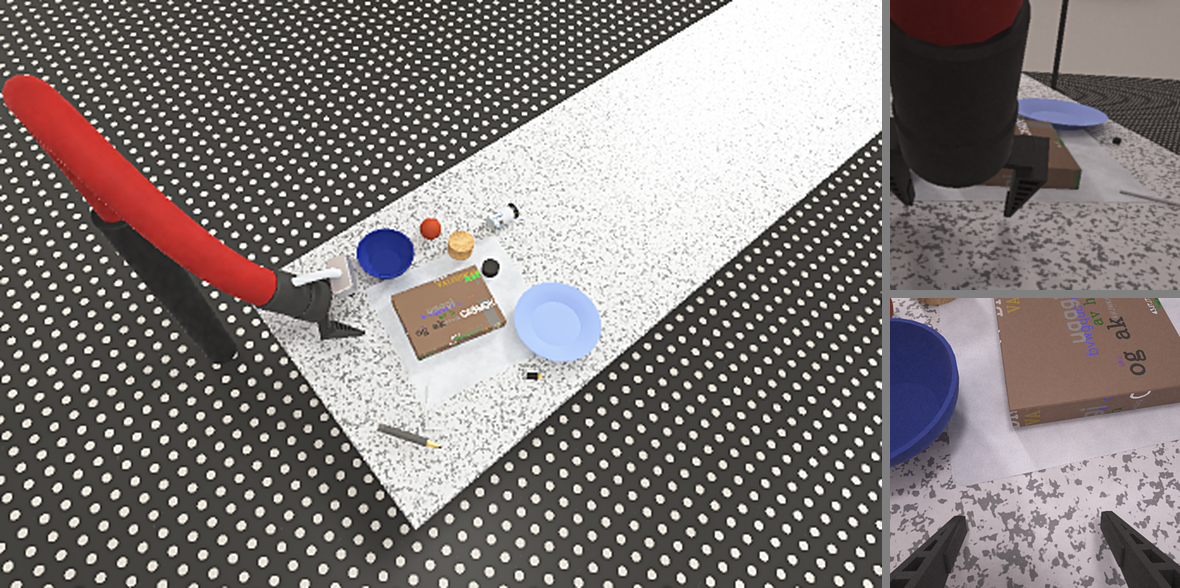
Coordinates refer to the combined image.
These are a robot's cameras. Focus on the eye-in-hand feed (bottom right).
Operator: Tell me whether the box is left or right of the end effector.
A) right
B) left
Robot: A)
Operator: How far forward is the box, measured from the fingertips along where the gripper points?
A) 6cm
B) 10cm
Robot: A)
